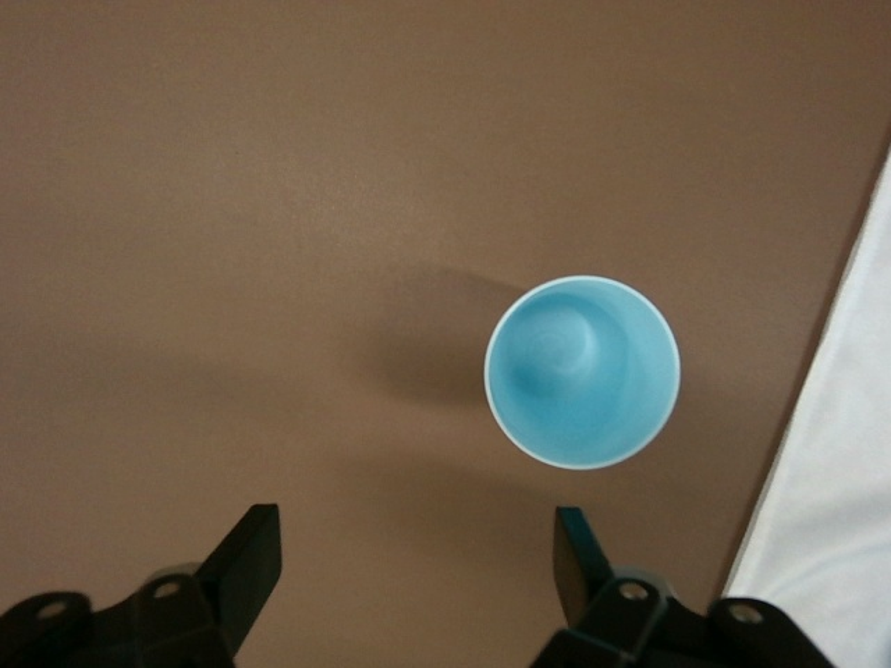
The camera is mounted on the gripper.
[request] how much do we translate the arm in the plane at right angles to the fingers to target the cloth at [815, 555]
[reply] 8.4 in right, 2.7 in down.
[request] How much approach distance remains between the fingertips and the cloth?
[reply] Approx. 5.1 in.
